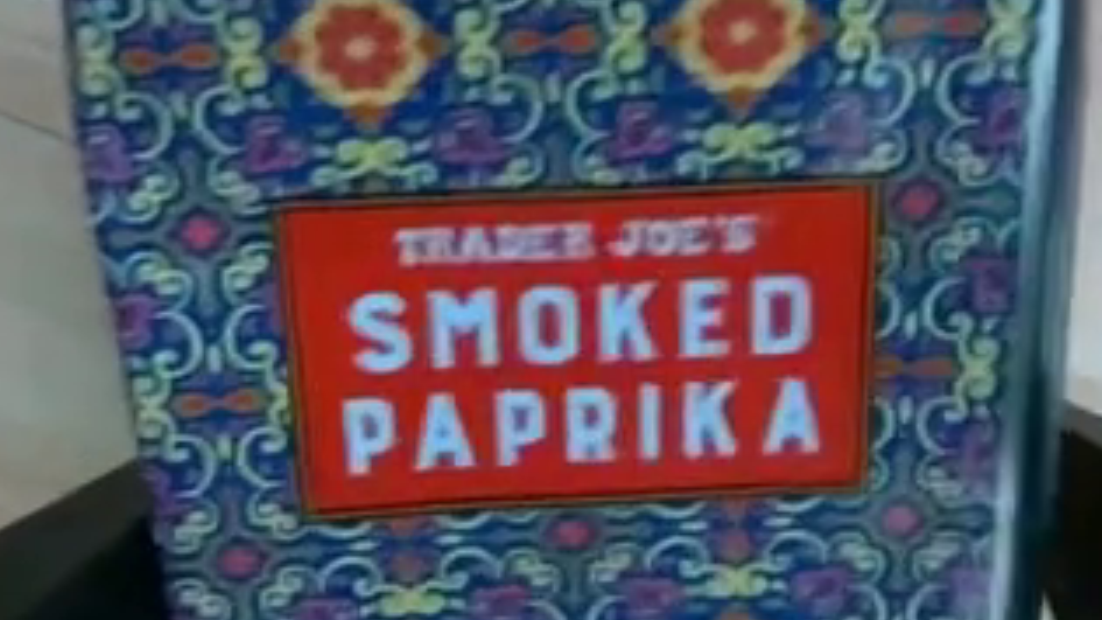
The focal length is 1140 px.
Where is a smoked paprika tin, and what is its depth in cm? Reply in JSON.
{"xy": [578, 71], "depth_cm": 6.3}
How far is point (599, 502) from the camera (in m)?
0.071
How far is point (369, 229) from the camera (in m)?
0.065
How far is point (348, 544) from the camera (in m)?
0.071
